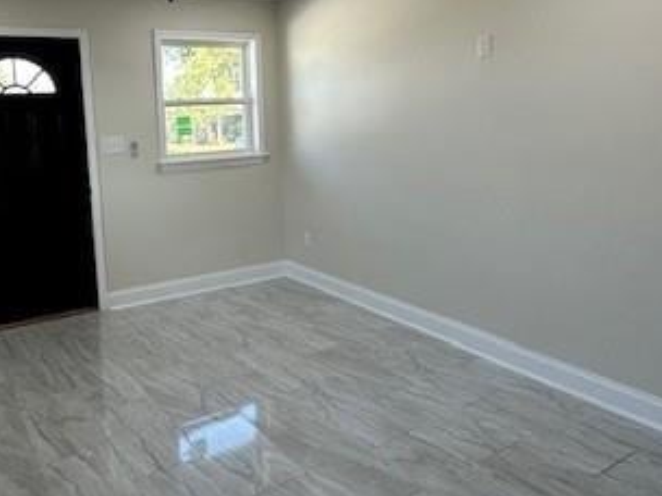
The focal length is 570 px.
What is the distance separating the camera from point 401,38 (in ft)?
12.1

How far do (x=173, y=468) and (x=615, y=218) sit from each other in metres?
2.28

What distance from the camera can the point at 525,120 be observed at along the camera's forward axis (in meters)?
3.15

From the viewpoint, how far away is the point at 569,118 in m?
2.97

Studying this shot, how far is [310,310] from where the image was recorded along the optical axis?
4311 mm

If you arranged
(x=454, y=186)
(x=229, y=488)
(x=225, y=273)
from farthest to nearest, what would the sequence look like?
(x=225, y=273)
(x=454, y=186)
(x=229, y=488)

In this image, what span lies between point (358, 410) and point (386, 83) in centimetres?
210

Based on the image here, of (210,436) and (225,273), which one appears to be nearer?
(210,436)

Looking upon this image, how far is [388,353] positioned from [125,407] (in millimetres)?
1560

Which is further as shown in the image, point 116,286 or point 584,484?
point 116,286

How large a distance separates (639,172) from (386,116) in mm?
1586

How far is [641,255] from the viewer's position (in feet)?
9.43

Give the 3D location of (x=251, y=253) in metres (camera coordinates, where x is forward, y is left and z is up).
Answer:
(4.93, 0.73, -0.02)

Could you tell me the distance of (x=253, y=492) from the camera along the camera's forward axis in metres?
2.32

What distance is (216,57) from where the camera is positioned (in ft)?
14.7

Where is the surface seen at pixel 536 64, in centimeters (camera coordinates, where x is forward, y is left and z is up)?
(303, -102, 96)

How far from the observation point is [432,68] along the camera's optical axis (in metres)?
3.53

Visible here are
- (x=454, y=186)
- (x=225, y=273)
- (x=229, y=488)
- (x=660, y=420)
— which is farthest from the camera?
(x=225, y=273)

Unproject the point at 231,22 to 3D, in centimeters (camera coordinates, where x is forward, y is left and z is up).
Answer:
(438, 83, 185)

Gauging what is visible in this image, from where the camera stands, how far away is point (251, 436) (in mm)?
2686

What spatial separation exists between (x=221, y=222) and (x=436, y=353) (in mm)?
2018

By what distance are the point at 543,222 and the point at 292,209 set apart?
224 cm

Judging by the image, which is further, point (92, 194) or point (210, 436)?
point (92, 194)
